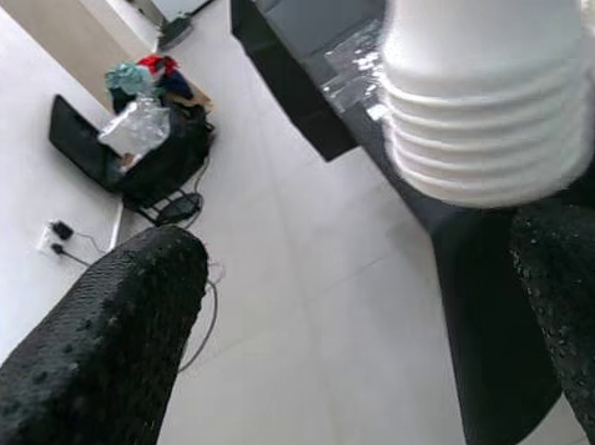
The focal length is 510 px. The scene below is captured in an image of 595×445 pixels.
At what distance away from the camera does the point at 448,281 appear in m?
0.236

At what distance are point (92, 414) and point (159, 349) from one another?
0.059 ft

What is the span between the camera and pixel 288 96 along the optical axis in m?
1.013

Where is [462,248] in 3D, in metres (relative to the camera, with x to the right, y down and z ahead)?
(0.074, 0.012, 0.224)

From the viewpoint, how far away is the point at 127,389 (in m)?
0.070

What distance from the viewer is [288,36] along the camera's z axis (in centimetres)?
54.1

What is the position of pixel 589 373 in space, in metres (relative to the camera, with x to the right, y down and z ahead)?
(0.042, 0.022, 0.072)

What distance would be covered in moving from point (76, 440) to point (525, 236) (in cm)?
7.7

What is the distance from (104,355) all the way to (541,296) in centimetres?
6.9

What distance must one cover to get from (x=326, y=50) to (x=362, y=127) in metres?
0.144

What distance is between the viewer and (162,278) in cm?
8.3

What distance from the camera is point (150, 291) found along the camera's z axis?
0.078m

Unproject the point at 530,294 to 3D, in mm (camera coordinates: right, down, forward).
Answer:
(42, 13, 90)

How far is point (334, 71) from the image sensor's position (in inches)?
16.39

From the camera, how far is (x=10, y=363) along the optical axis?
0.209 feet

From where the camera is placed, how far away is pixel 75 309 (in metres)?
0.070
